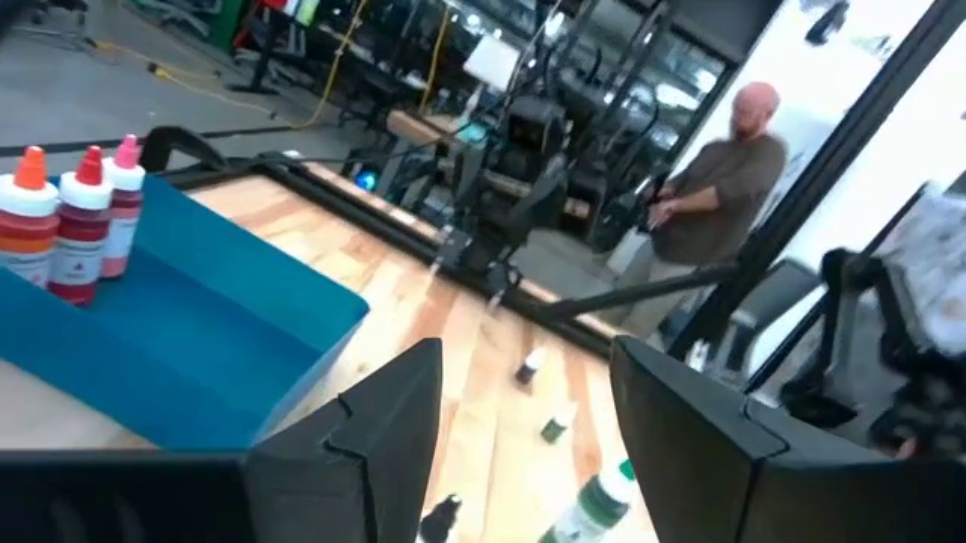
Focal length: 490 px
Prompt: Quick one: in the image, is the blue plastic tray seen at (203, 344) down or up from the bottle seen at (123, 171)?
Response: Down

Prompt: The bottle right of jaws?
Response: No

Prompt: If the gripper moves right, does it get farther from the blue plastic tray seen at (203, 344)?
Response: Yes

